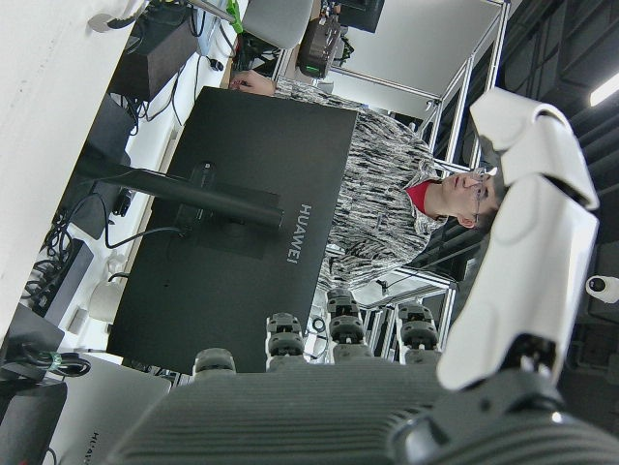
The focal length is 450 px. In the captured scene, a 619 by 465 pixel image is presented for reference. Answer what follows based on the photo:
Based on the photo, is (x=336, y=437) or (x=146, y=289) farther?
(x=146, y=289)

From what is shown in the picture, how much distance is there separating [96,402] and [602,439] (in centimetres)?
87.2

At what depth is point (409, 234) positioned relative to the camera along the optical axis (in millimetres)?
1477

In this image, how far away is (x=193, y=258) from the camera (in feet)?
2.477

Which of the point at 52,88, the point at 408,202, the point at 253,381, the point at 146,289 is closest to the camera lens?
the point at 253,381

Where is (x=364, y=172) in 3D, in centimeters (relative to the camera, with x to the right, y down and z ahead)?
(17.4, -20.5, 146.0)

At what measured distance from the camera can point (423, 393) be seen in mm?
110

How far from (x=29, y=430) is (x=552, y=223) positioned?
78.9 centimetres

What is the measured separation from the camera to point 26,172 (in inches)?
18.53

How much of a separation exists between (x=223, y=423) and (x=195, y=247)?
2.223 ft

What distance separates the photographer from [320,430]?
103mm

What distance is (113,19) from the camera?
52.4 cm

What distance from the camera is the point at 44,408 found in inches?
27.06

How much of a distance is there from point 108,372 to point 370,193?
94.0 cm

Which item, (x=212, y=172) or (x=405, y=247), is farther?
(x=405, y=247)

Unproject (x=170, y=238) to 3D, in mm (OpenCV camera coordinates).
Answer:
(-239, 5, 767)

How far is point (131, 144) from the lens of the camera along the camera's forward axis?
2.827 feet

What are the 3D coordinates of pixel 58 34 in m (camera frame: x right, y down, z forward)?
(-0.261, -0.209, 0.463)

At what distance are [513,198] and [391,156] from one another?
1.402m

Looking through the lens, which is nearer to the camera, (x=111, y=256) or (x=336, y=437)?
(x=336, y=437)

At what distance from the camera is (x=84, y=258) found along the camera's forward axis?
765 millimetres

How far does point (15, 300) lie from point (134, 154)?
0.451 m

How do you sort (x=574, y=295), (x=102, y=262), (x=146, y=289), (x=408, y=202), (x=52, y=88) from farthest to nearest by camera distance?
(x=408, y=202), (x=102, y=262), (x=146, y=289), (x=52, y=88), (x=574, y=295)
